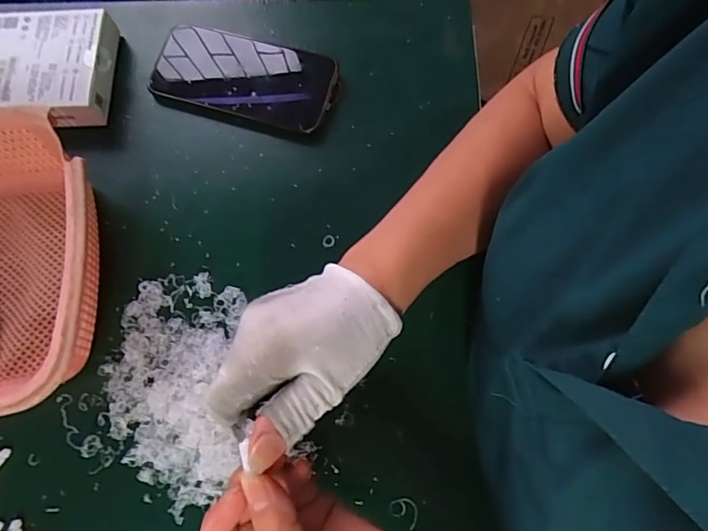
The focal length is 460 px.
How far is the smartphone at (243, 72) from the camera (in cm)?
40.4
